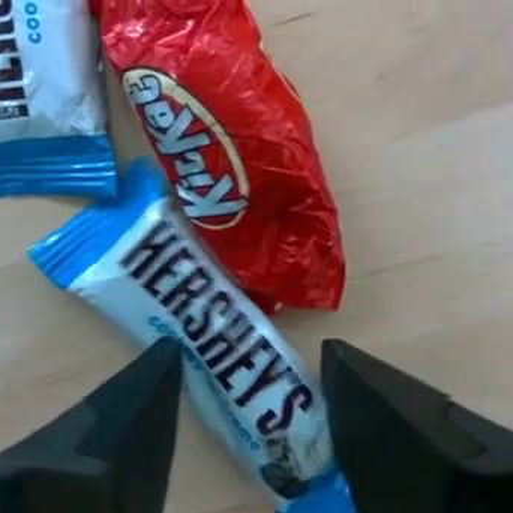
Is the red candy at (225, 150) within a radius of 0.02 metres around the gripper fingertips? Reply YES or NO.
NO

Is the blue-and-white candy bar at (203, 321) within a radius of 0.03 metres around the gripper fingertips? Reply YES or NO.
YES

